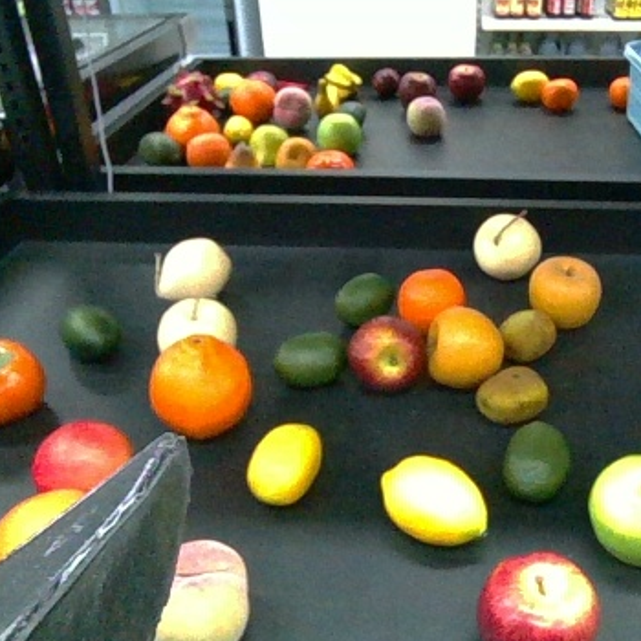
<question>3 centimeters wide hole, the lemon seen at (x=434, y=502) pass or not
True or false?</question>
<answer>false</answer>
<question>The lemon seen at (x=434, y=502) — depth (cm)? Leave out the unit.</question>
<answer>59.6</answer>
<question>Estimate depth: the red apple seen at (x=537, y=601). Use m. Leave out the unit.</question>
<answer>0.492</answer>
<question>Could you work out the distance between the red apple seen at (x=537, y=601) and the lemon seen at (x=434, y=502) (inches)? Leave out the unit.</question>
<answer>5.1</answer>
